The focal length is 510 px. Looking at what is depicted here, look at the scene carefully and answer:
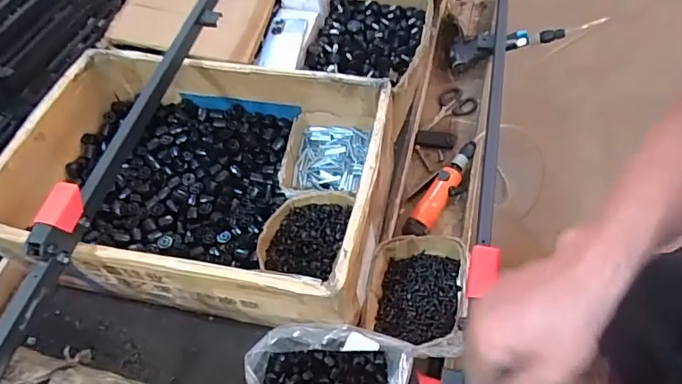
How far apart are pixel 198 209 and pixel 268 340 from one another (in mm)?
282

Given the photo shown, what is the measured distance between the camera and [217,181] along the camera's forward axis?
2.761ft

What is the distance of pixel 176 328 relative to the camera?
0.803 meters

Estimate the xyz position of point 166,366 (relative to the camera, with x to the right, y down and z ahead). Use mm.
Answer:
(-249, 249, 769)

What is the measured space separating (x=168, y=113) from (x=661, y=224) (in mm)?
778

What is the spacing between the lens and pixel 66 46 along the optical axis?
1891mm

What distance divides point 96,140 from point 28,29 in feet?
4.490

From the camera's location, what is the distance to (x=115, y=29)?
3.285ft

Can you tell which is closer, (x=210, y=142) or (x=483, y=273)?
(x=483, y=273)

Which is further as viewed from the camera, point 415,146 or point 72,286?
point 415,146

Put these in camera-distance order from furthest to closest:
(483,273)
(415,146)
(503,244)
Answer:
1. (503,244)
2. (415,146)
3. (483,273)

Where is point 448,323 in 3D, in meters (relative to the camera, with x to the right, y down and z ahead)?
(0.145, 0.175, 0.693)

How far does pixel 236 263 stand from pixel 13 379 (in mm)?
297

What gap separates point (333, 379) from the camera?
683 millimetres

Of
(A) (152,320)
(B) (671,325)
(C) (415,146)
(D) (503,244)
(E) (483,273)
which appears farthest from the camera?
(D) (503,244)

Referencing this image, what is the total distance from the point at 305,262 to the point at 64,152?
1.481 feet

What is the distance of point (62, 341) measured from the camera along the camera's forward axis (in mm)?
774

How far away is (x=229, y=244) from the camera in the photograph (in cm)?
80.0

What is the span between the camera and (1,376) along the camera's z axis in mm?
556

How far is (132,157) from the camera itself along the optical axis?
0.892 metres

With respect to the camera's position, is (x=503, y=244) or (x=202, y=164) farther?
(x=503, y=244)

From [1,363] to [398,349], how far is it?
435mm

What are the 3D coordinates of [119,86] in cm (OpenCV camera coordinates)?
(-39.2, -18.9, 91.5)
